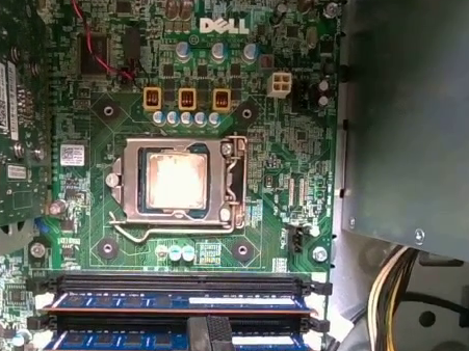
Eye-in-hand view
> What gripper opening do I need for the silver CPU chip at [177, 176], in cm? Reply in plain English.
The width across the silver CPU chip at [177, 176] works out to 3.2 cm.
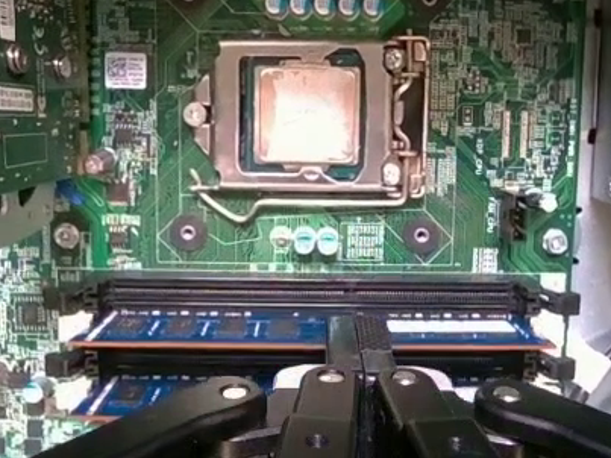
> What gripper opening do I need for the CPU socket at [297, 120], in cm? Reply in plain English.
The width across the CPU socket at [297, 120] works out to 5.1 cm.
